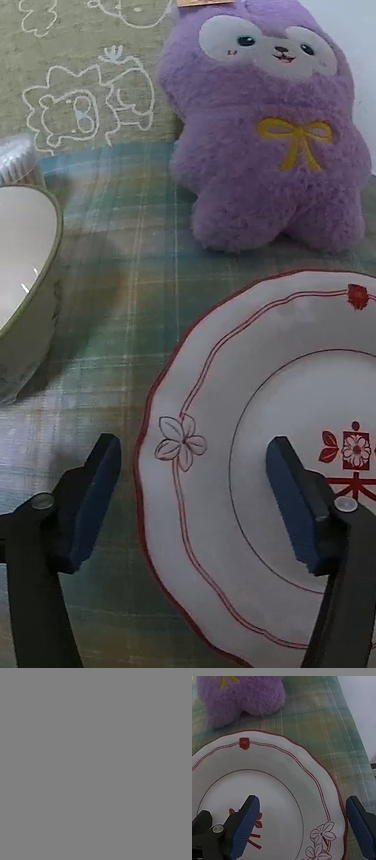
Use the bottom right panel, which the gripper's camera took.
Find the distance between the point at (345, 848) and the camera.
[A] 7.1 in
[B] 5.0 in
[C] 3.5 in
[C]
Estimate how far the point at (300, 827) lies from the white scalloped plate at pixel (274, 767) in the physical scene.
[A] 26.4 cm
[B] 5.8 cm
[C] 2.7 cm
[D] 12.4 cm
[B]
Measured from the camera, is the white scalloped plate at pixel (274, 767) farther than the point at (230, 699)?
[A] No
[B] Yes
[A]
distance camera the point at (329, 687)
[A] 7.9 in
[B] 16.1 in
[A]
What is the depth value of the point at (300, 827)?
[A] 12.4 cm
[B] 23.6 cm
[A]
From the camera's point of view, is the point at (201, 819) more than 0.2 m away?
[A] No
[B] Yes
[A]
